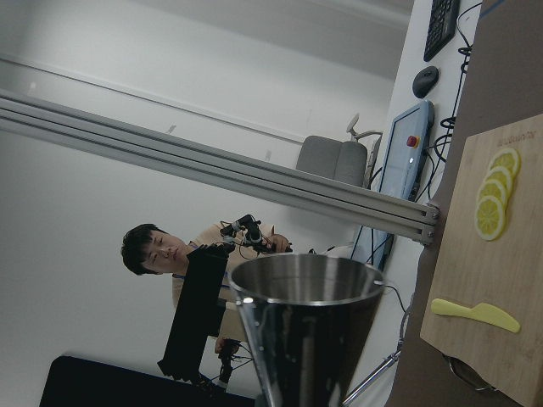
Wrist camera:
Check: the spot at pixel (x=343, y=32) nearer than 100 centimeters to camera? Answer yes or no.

No

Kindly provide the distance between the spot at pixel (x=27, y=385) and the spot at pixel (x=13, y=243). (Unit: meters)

Roughly 0.873 meters in a straight line.

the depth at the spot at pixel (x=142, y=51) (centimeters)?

Depth: 261.0 centimeters.

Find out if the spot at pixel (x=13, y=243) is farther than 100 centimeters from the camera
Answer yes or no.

Yes

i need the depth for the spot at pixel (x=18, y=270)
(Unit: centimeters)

It's about 244.5 centimeters away.

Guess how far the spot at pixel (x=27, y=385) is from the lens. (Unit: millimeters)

The depth is 2402 millimeters.

